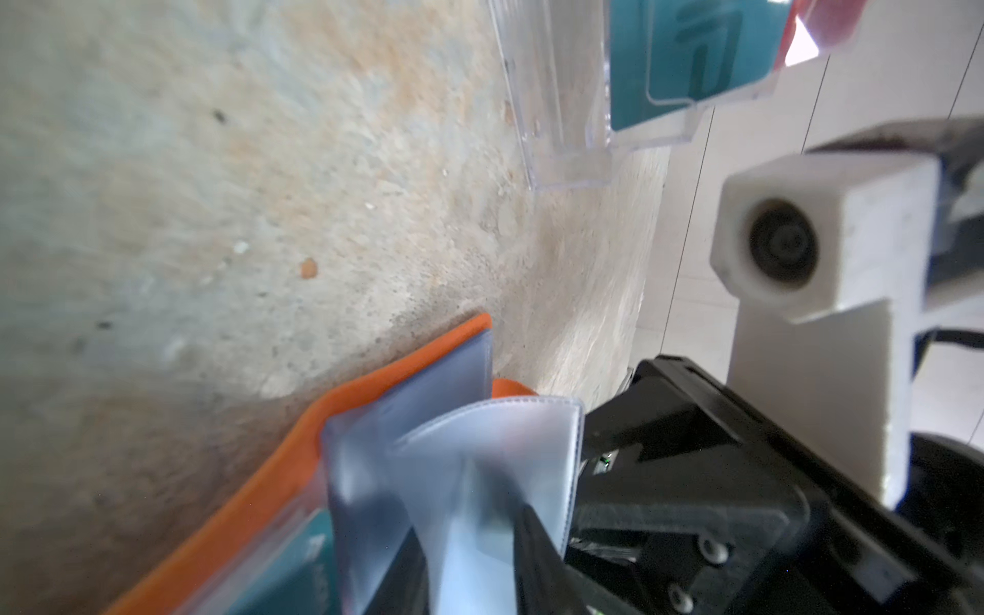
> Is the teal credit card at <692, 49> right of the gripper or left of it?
right
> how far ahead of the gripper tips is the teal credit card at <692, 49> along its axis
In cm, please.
approximately 8 centimetres
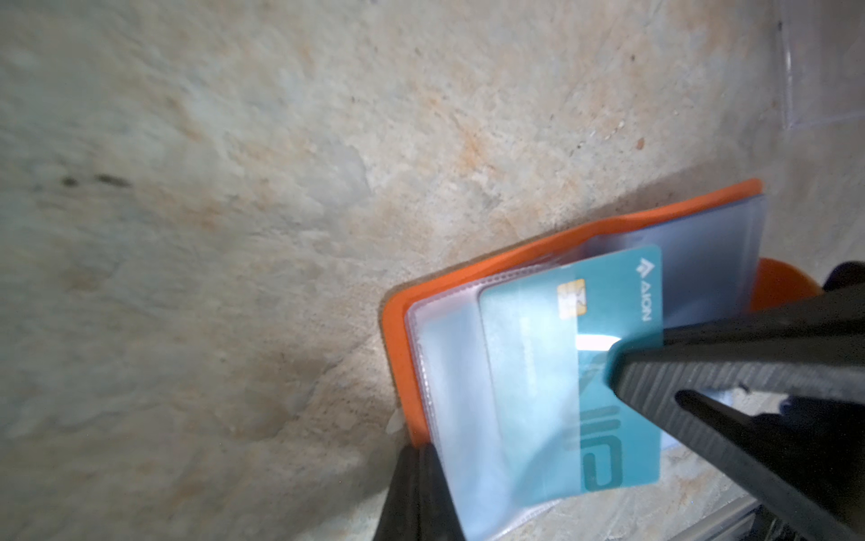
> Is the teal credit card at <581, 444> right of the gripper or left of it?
right
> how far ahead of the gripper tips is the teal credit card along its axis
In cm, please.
approximately 1 centimetre
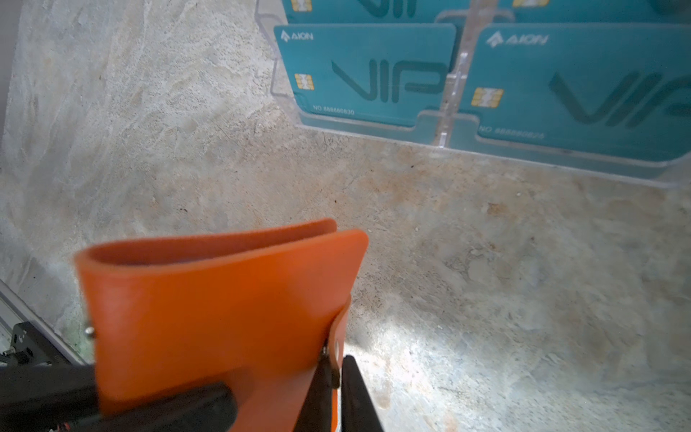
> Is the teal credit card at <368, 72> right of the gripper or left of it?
right
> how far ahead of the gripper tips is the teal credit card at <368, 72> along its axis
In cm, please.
approximately 8 centimetres
